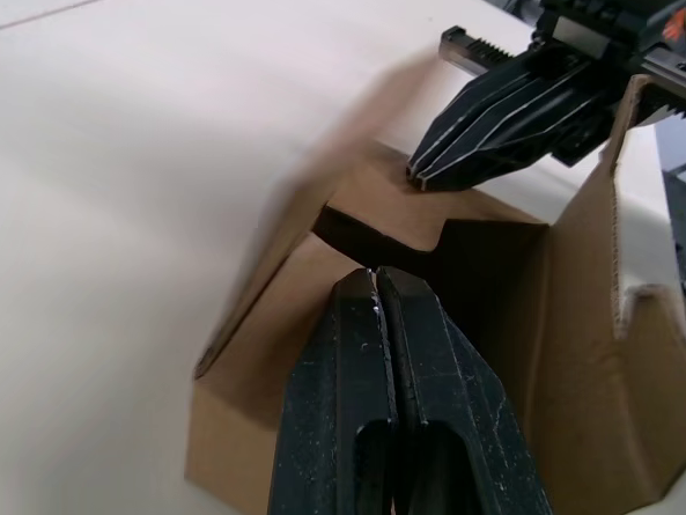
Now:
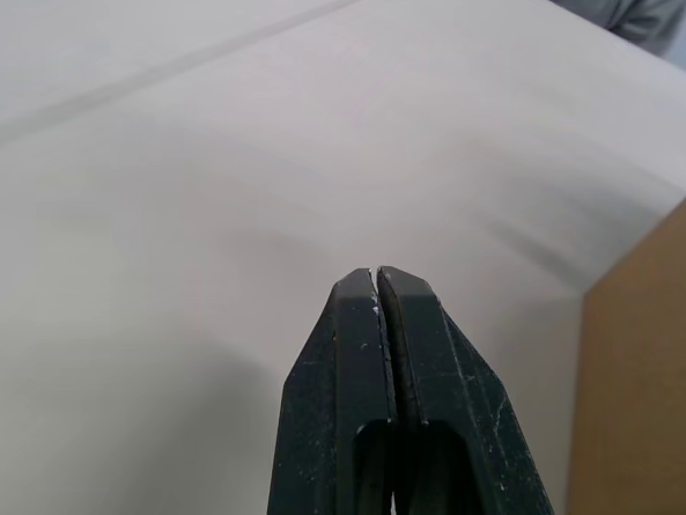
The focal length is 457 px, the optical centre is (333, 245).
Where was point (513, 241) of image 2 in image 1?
hidden
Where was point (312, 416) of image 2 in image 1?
on the gripper
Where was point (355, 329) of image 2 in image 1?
on the gripper
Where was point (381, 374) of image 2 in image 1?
on the gripper
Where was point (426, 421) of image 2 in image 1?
on the gripper
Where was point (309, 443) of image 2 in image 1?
on the gripper
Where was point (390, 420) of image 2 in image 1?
on the gripper
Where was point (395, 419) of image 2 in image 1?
on the gripper
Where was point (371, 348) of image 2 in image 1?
on the gripper
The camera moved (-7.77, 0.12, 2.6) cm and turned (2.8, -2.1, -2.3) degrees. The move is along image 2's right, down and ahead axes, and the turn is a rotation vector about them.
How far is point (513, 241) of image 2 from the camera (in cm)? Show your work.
Match in image 1: hidden, so can't triangulate
Estimated depth ≈ 19.1 cm
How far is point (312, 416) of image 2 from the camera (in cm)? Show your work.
Match in image 1: it moves with the camera, so can't triangulate
Estimated depth ≈ 6.0 cm
